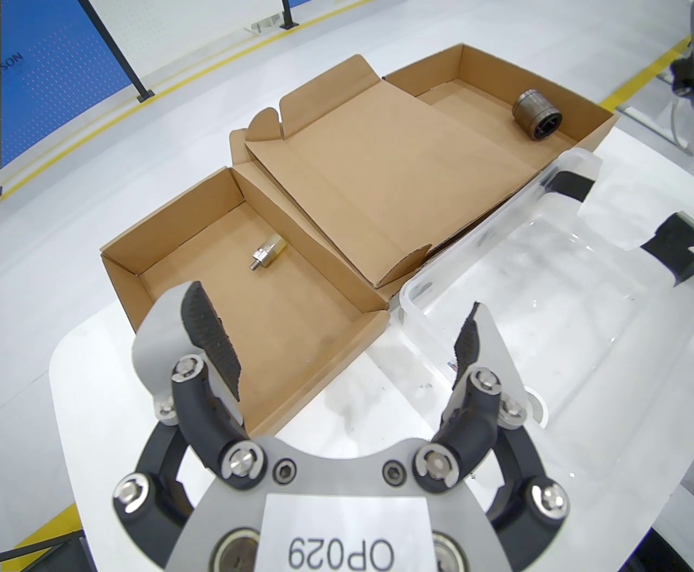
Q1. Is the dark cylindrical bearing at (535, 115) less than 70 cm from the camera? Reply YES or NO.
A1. YES

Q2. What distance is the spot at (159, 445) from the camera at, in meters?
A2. 0.073 m

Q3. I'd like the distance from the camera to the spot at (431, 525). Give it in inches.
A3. 1.9 in

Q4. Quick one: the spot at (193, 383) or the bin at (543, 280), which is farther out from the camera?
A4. The bin at (543, 280)

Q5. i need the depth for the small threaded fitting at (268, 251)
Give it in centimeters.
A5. 35.3 cm

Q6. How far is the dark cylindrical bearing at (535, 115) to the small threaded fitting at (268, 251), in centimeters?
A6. 48.2 cm

